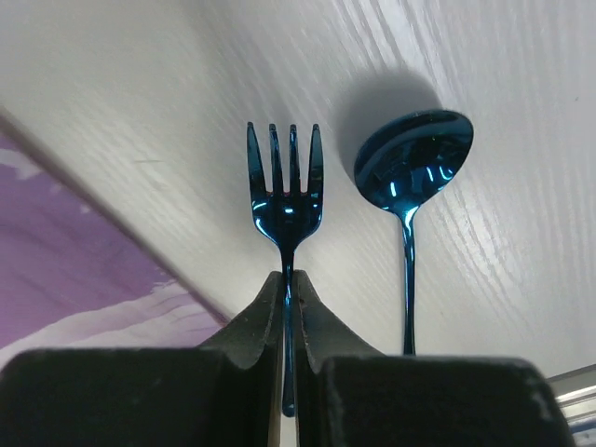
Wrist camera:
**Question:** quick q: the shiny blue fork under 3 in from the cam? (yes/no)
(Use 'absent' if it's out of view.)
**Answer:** no

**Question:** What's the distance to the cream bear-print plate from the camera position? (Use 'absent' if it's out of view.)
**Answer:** absent

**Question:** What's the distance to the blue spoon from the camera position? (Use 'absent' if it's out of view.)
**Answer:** about 5.0 in

